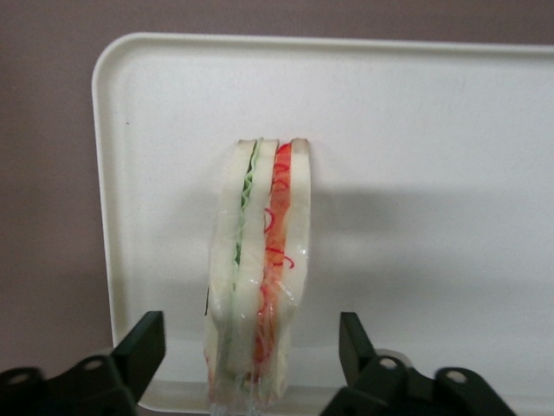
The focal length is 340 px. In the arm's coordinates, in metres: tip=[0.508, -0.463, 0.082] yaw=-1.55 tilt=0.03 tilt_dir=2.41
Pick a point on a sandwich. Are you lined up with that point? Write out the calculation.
Sandwich: at (260, 269)
Going straight down, the gripper lands at: (254, 320)
Offset right in the image: about 0.004 m
Offset up in the image: about 0.026 m
Image right, in the arm's axes = (cos(yaw), sin(yaw)) = (cos(-1.55), sin(-1.55)) = (0.021, -1.000)
Image up, in the arm's axes = (-sin(yaw), cos(yaw)) = (1.000, 0.021)
Move = offset right * image right + offset up * image up = 0.004 * (0.021, -1.000) + 0.026 * (1.000, 0.021) = (0.026, -0.003) m
Target = tip + move = (0.508, -0.463) + (0.026, -0.003) = (0.534, -0.466) m
Length of the move = sqrt(0.026^2 + (-0.003)^2) = 0.026 m
Lined up (within 0.02 m)? 0.026 >= 0.02, so no
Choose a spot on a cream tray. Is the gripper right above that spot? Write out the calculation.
Cream tray: at (416, 130)
Going straight down, the gripper lands at: (254, 320)
Offset right in the image: about 0.102 m
Offset up in the image: about 0.093 m
Image right, in the arm's axes = (cos(yaw), sin(yaw)) = (cos(-1.55), sin(-1.55)) = (0.021, -1.000)
Image up, in the arm's axes = (-sin(yaw), cos(yaw)) = (1.000, 0.021)
Move = offset right * image right + offset up * image up = 0.102 * (0.021, -1.000) + 0.093 * (1.000, 0.021) = (0.095, -0.100) m
Target = tip + move = (0.508, -0.463) + (0.095, -0.100) = (0.603, -0.563) m
Length of the move = sqrt(0.095^2 + (-0.100)^2) = 0.138 m
Lined up (within 0.02 m)? 0.138 >= 0.02, so no
